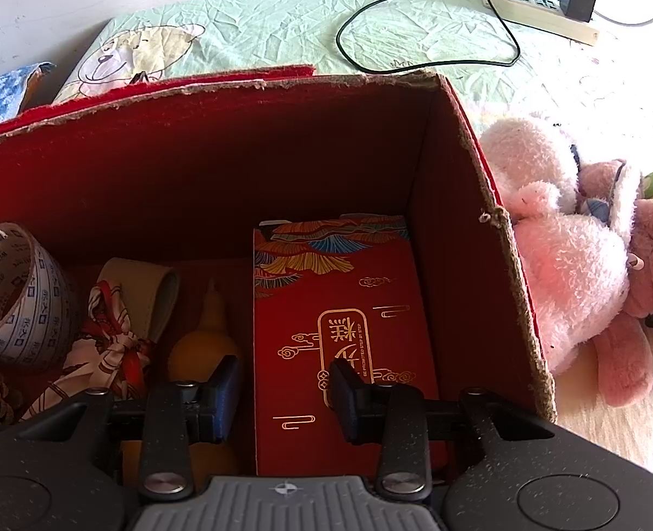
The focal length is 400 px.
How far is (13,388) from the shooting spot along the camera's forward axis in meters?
0.181

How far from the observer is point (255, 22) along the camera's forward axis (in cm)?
40.4

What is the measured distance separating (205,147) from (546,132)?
0.191m

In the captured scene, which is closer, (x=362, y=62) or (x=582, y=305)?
(x=582, y=305)

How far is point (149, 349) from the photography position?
19.0 cm

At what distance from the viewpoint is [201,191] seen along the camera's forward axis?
7.39 inches

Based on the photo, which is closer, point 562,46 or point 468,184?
point 468,184

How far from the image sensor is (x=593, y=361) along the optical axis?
0.212m

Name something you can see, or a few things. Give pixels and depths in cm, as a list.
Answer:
- red gift carton (341, 304): 18.5 cm
- tape roll (9, 293): 22.7 cm
- yellow gourd (205, 342): 18.4 cm
- pink plush toy (575, 249): 16.5 cm

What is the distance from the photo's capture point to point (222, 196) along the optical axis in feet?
0.634

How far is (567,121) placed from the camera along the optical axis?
12.75 inches

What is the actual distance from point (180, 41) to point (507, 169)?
0.377 meters

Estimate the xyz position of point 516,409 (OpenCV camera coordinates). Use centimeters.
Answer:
(4.5, 3.3, 8.2)

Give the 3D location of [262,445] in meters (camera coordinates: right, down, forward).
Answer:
(-0.025, 0.073, 0.152)

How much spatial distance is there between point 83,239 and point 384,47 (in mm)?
337

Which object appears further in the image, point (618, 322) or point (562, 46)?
point (562, 46)

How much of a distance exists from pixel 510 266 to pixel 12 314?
0.219 meters

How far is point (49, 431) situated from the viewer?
0.209ft
